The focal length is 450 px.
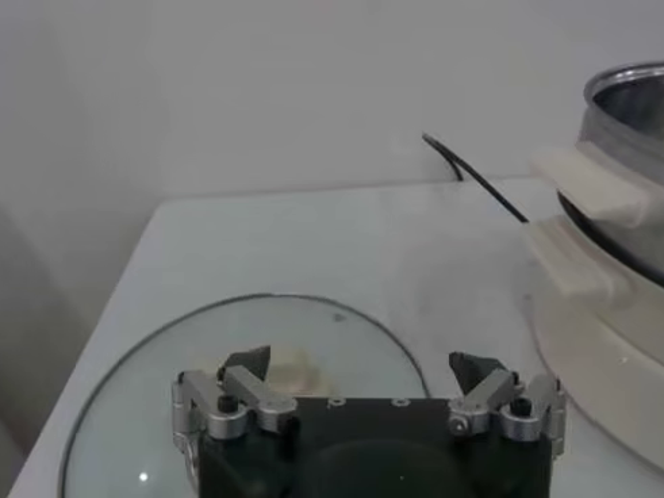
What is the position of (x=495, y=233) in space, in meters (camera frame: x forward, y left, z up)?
(0.561, -0.207, 0.020)

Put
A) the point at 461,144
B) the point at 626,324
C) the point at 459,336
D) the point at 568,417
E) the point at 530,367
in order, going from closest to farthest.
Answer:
1. the point at 626,324
2. the point at 568,417
3. the point at 530,367
4. the point at 459,336
5. the point at 461,144

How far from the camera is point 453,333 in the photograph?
424 millimetres

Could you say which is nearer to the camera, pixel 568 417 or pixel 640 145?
pixel 640 145

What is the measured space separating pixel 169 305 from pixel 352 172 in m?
0.33

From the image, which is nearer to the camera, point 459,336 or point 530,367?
point 530,367

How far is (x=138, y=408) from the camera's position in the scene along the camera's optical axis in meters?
0.36

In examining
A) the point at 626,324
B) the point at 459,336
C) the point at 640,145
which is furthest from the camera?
the point at 459,336

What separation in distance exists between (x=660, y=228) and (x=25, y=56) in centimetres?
65.7

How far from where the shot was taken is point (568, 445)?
0.33 m

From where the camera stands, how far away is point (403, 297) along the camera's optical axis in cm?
46.8

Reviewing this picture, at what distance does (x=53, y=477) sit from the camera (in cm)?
31.9

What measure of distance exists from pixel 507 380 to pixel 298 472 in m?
0.09

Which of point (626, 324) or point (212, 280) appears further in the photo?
point (212, 280)

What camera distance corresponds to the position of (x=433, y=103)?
609 mm

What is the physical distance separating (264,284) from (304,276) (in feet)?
0.15

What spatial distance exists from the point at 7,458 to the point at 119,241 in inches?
14.46

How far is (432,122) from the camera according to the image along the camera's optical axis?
62.6 centimetres

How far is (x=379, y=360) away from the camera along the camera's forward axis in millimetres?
391

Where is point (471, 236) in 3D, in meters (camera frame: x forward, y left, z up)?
(0.556, -0.175, 0.016)

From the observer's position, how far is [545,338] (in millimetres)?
384

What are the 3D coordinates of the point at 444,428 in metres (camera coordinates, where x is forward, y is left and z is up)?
(0.151, -0.038, -0.061)

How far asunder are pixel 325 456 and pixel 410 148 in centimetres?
56.1
